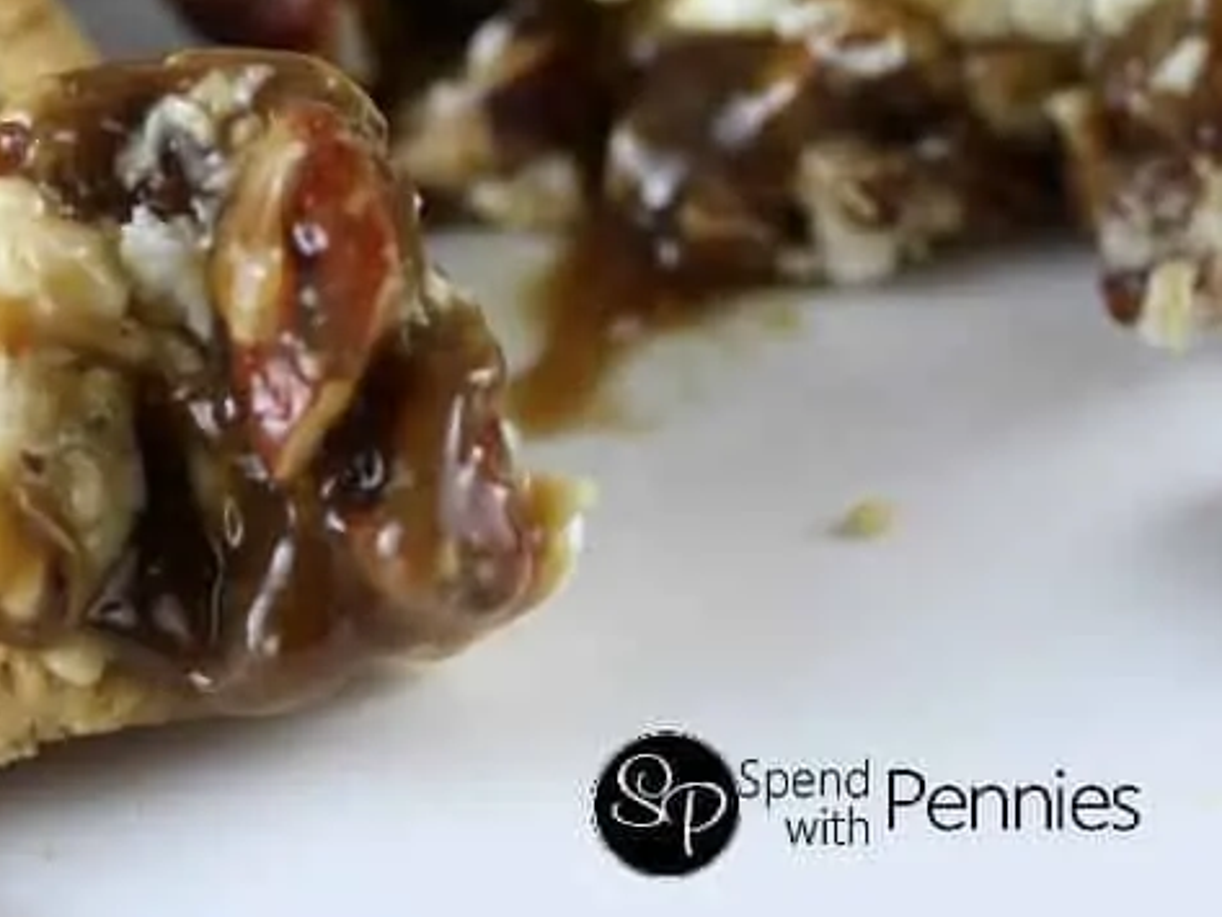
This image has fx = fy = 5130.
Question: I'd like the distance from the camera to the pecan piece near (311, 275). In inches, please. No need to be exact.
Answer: Estimated at 12 inches.

